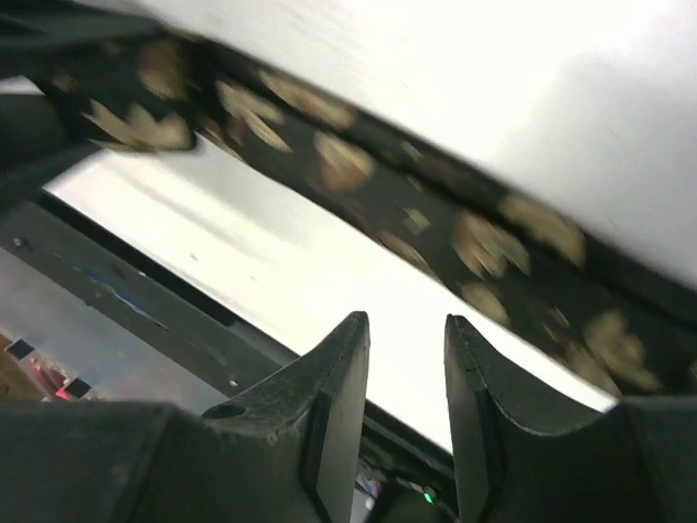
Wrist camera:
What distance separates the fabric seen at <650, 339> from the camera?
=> Roughly 0.165 metres
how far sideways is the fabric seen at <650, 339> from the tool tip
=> 0.085 metres to the right
